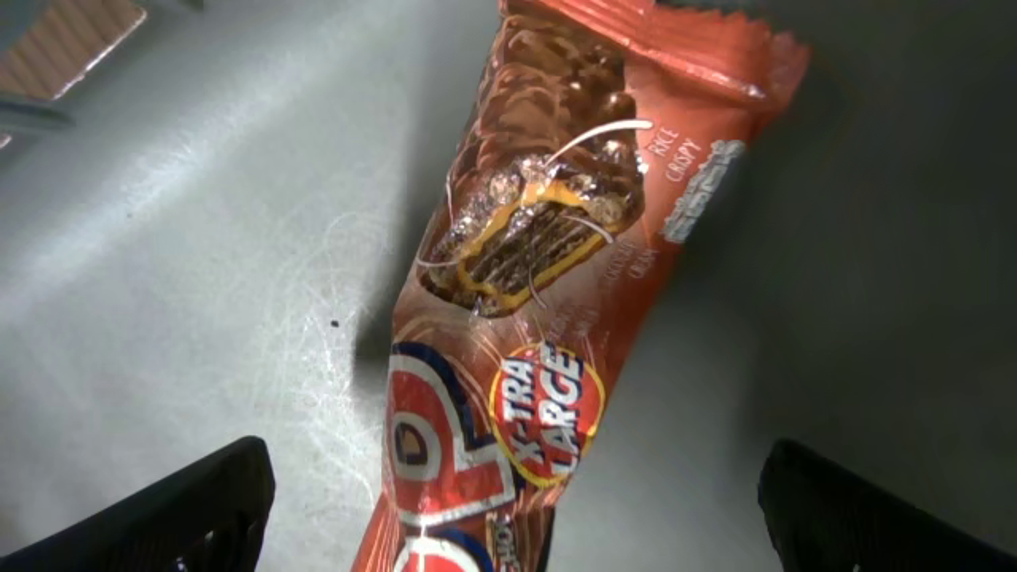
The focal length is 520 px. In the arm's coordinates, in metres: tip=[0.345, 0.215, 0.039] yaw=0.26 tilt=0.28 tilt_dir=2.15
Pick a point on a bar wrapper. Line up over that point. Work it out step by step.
Bar wrapper: pixel (525, 318)
Where the gripper would land: (506, 469)
Error right in the picture ~ 0.003 m
Error up in the picture ~ 0.029 m
Picture right, in the arm's axes = (cos(yaw), sin(yaw)) = (cos(0.26), sin(0.26)) = (0.966, 0.257)
Picture up, in the arm's axes = (-sin(yaw), cos(yaw)) = (-0.257, 0.966)
Move = error right * picture right + error up * picture up = 0.003 * (0.966, 0.257) + 0.029 * (-0.257, 0.966) = (-0.005, 0.029) m
Target = tip + move = (0.345, 0.215) + (-0.005, 0.029) = (0.340, 0.244) m
Length of the move = sqrt((-0.005)**2 + 0.029**2) = 0.029 m
Lined up before moving (within 0.02 m)? 0.029 >= 0.02, so no
